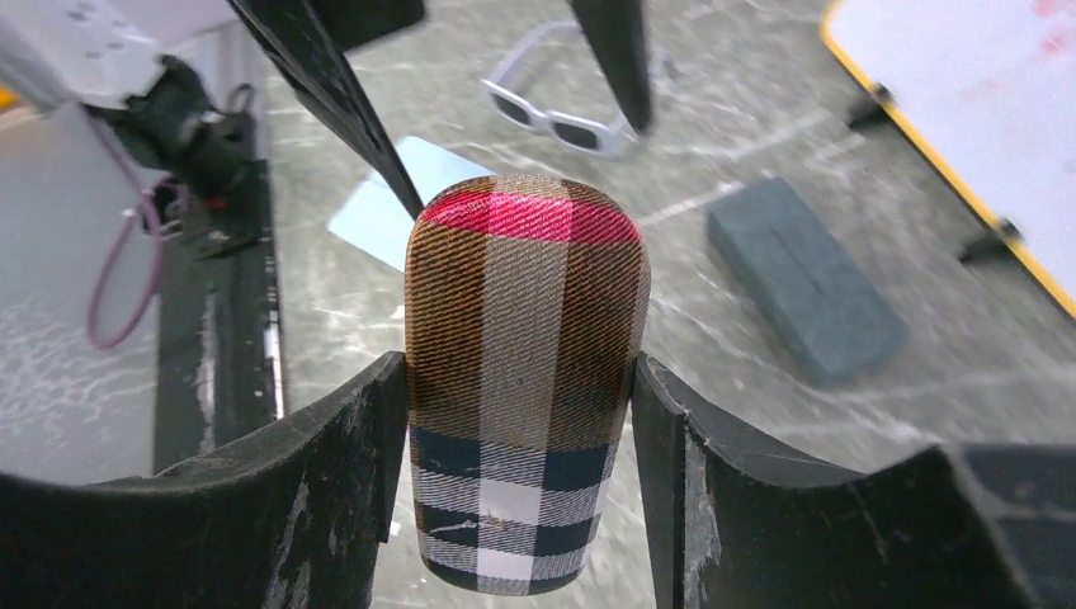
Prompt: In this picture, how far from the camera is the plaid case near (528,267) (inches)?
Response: 4.9 in, roughly.

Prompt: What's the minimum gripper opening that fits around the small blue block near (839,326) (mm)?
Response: My estimate is 72 mm.

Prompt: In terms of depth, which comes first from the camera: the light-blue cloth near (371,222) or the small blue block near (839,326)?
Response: The small blue block is closest.

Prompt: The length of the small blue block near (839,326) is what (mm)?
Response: My estimate is 162 mm.

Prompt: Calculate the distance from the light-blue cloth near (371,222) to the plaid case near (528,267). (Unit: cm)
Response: I get 45.1 cm.

